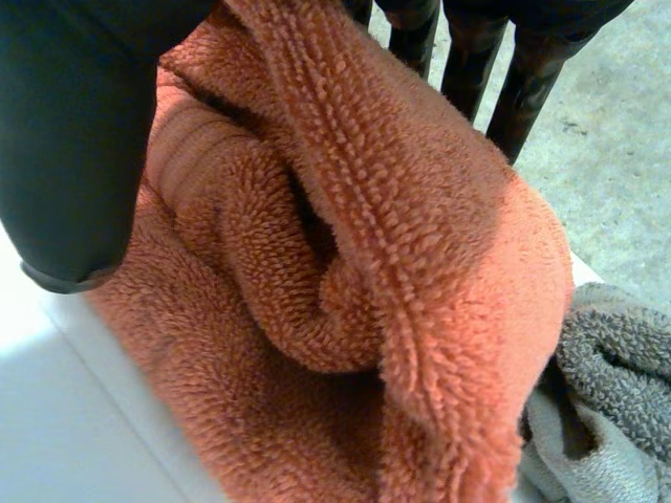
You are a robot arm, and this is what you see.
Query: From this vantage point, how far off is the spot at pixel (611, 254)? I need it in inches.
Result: 19.9
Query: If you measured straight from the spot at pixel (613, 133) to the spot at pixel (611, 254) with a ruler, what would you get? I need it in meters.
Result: 0.145
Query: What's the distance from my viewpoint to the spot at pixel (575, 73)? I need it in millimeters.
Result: 480
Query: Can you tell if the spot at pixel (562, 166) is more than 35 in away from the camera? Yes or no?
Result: No.
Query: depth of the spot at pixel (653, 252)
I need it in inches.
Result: 19.1
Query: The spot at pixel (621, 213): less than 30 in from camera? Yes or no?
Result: Yes.
